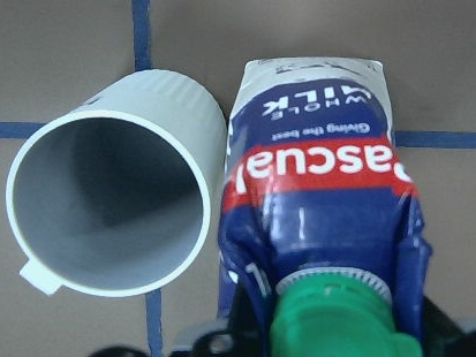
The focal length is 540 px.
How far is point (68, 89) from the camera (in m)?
0.306
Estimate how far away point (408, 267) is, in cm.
14.2
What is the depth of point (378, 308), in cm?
13.2
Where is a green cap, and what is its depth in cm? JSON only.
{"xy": [332, 331], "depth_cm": 12.4}
